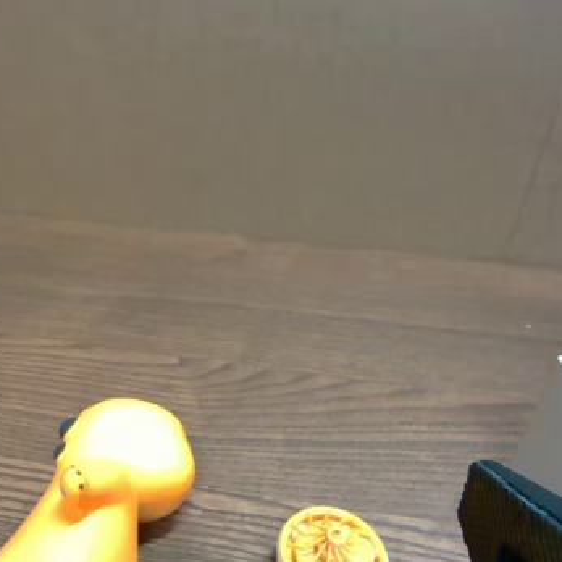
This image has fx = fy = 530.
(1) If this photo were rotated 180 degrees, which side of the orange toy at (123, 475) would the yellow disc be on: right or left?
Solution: left
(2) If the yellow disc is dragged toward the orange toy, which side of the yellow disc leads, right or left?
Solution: left
